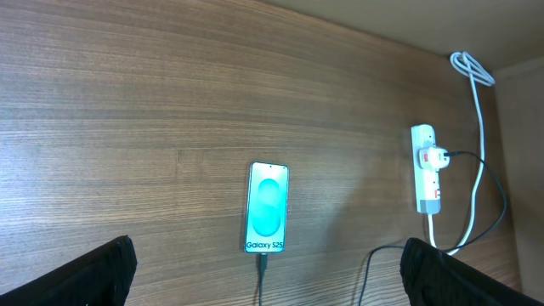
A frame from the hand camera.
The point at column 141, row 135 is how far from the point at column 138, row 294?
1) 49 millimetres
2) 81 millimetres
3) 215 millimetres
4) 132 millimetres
3
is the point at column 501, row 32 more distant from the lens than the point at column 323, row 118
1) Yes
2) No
1
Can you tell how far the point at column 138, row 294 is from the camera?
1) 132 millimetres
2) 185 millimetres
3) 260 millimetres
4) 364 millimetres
4
